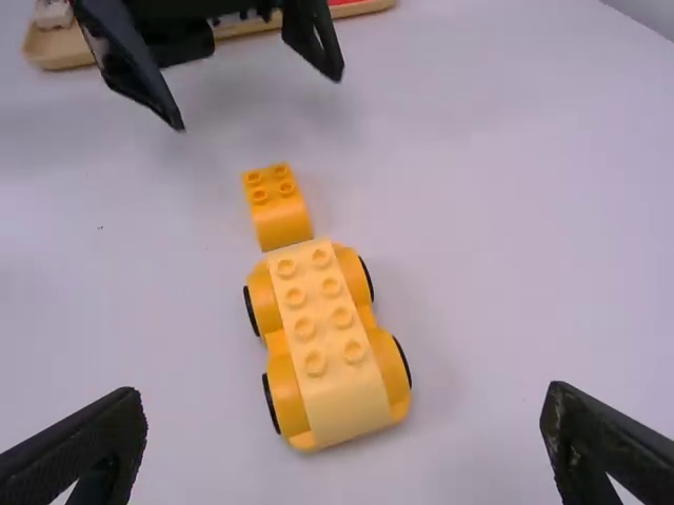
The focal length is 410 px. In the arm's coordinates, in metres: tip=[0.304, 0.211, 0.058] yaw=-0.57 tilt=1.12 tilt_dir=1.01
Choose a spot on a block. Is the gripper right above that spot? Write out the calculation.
Block: pixel (276, 205)
Spot straight below the gripper: (346, 484)
Error right in the image ~ -0.038 m
Error up in the image ~ 0.139 m
Image right, in the arm's axes = (cos(yaw), sin(yaw)) = (cos(-0.57), sin(-0.57)) = (0.842, -0.540)
Image up, in the arm's axes = (-sin(yaw), cos(yaw)) = (0.540, 0.842)
Move = error right * image right + error up * image up = -0.038 * (0.842, -0.540) + 0.139 * (0.540, 0.842) = (0.043, 0.138) m
Target = tip + move = (0.304, 0.211) + (0.043, 0.138) = (0.347, 0.349) m
Distance to move = sqrt(0.043**2 + 0.138**2) = 0.145 m
Lined up (within 0.02 m)? 0.145 >= 0.02, so no
